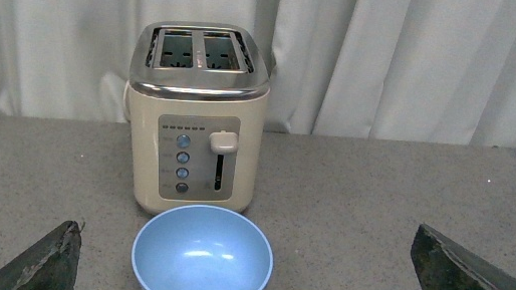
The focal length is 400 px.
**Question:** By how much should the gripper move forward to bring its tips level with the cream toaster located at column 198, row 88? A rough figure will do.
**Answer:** 12 inches

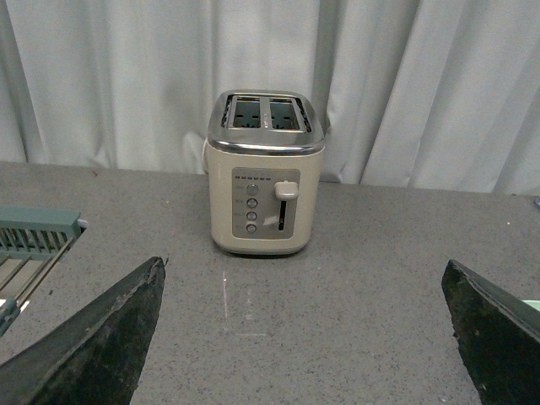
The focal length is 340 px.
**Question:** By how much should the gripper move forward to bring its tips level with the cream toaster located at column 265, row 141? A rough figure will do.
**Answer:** 12 inches

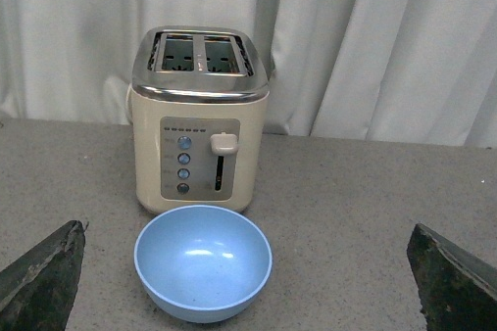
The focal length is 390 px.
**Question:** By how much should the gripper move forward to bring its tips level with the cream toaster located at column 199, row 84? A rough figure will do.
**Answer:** 12 inches

